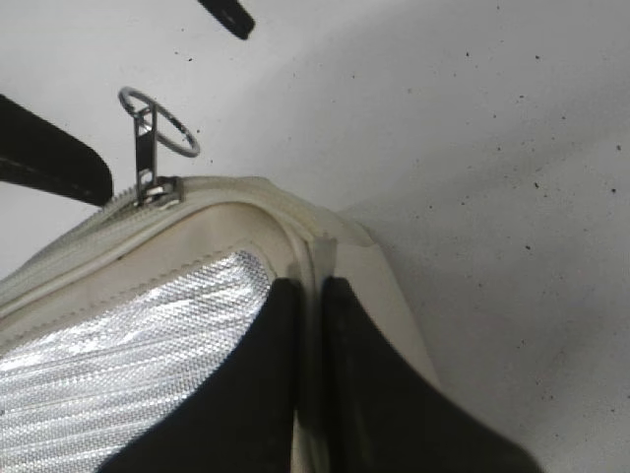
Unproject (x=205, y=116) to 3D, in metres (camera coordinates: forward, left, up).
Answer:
(0.253, 0.059, 0.053)

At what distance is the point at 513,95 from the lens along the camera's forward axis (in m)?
0.20

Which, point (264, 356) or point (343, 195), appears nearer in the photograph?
point (264, 356)

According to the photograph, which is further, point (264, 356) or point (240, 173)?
point (240, 173)

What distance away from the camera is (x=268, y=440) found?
0.06m

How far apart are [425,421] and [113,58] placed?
27.5cm

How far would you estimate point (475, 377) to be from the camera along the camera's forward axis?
200mm

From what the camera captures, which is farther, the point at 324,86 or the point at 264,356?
the point at 324,86

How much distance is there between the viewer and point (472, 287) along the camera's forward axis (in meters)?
0.20

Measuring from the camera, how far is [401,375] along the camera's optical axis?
0.255 feet

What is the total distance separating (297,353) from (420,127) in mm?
142

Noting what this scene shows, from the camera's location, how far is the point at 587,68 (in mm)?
192

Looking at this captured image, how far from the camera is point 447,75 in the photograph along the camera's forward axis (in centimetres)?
21.1

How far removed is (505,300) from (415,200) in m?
0.06

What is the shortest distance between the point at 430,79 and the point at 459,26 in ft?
0.08

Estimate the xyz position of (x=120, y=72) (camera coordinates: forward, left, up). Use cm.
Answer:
(27.4, 11.1, 8.2)

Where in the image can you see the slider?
(156, 188)

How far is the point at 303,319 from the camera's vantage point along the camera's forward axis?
0.11 meters
